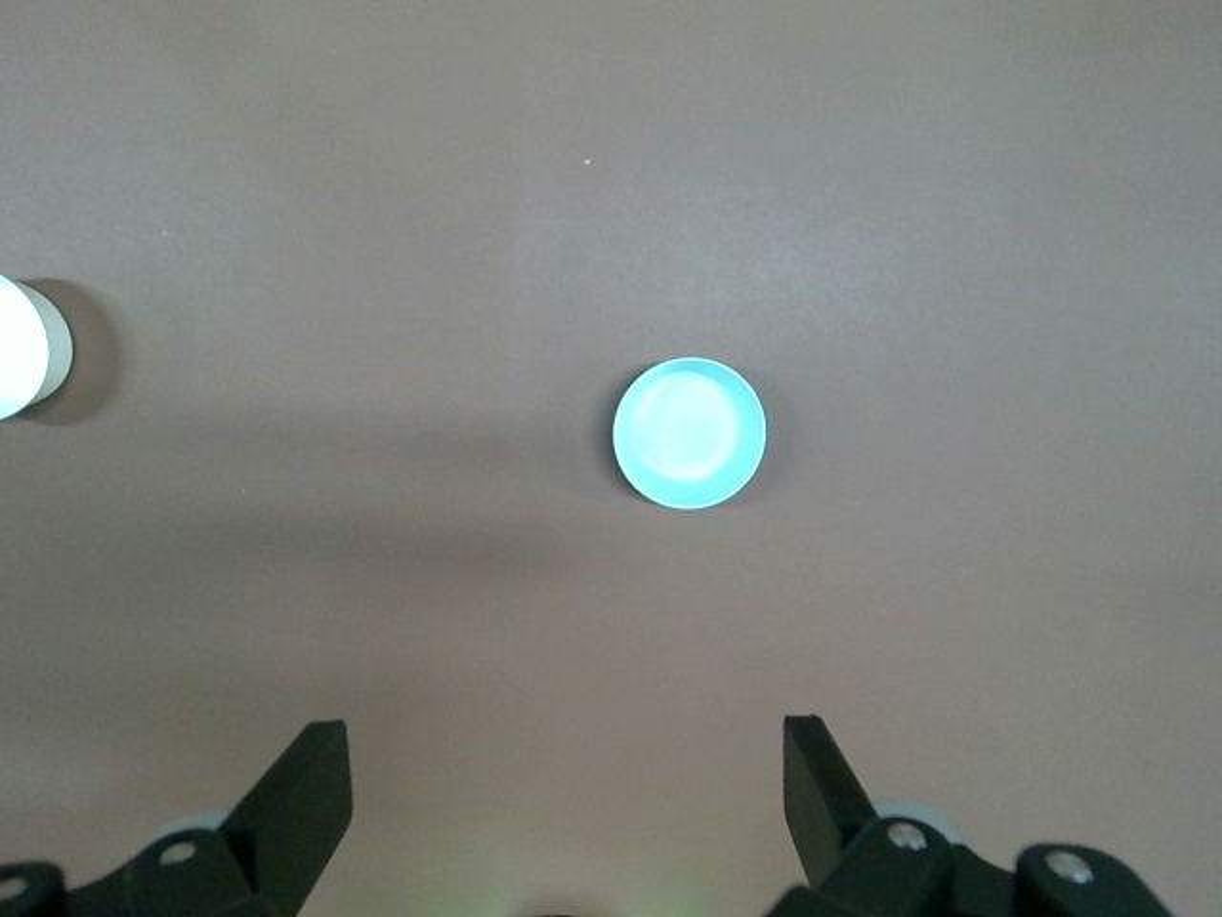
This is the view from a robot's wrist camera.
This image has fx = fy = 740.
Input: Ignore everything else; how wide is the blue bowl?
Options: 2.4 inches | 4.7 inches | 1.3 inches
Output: 4.7 inches
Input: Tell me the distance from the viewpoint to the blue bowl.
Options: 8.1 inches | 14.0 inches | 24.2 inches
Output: 24.2 inches
